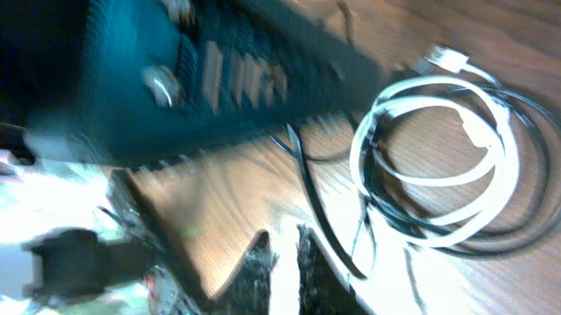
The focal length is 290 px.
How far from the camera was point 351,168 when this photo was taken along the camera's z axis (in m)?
0.26

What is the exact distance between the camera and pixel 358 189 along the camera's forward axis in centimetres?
26.3

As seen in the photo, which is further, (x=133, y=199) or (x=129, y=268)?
(x=133, y=199)

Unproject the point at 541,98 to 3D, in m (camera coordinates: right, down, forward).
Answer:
(0.178, -0.039, 0.190)

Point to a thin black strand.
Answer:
(322, 214)

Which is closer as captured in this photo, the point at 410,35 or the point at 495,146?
the point at 495,146

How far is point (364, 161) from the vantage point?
10.01 inches

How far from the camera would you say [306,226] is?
0.969 ft

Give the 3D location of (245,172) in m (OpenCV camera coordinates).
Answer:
(-0.040, 0.021, 0.357)

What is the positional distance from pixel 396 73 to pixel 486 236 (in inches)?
5.81

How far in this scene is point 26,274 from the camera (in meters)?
0.30

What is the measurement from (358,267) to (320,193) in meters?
0.08

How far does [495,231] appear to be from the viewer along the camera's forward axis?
198mm

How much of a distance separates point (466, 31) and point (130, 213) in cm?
51.7

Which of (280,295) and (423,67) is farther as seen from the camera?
(280,295)

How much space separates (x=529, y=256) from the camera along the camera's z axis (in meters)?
0.19

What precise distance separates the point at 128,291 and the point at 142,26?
1.463 feet

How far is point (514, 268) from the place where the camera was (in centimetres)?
19.0
